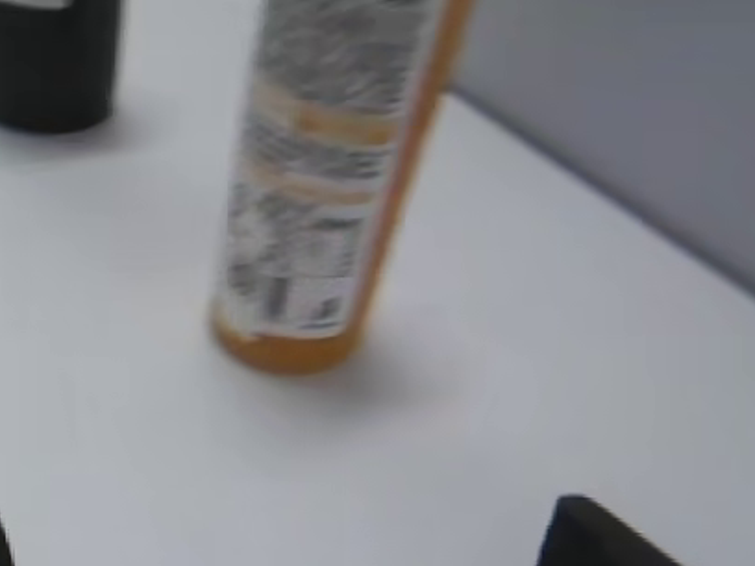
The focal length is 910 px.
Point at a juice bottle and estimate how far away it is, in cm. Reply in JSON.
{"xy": [354, 56], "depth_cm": 21.6}
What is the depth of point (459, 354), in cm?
29.3
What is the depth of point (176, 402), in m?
0.261
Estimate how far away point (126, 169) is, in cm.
35.4
